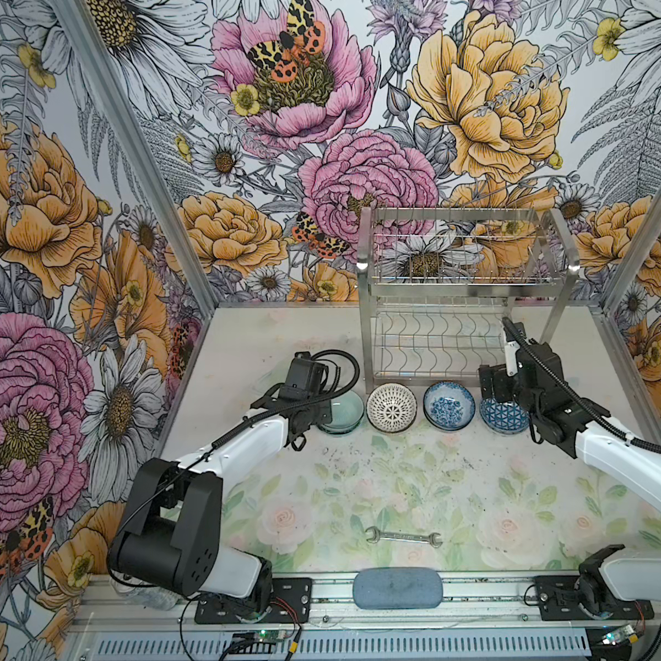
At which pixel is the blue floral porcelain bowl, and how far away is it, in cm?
(449, 405), 98.0 cm
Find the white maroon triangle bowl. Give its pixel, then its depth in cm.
(391, 408), 97.4 cm
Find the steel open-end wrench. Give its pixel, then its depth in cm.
(376, 534), 82.1 cm
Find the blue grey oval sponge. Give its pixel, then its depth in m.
(373, 589), 0.740 m
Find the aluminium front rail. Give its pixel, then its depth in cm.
(470, 602), 76.9 cm
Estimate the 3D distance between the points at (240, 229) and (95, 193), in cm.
33.0
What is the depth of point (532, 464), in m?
0.923
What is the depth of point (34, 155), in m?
0.650
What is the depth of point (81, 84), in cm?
75.1
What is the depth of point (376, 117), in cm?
86.9
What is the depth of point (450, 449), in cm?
94.8
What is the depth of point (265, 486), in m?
0.885
